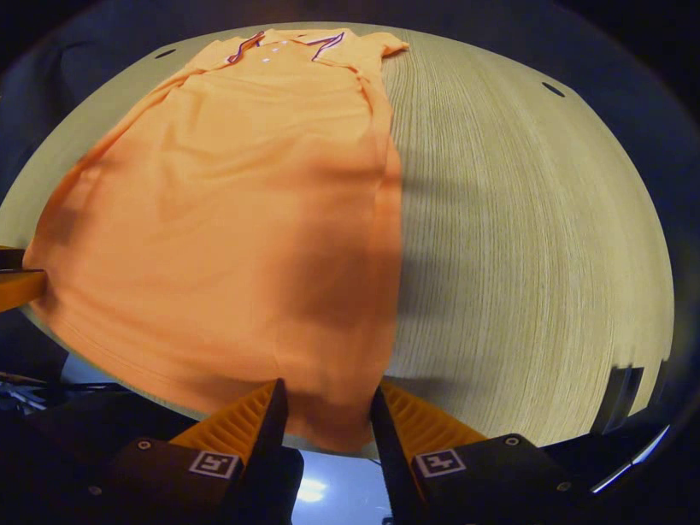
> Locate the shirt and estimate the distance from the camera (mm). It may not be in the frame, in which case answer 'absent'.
(234, 215), 153mm
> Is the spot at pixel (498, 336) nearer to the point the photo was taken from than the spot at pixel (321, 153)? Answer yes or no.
Yes.
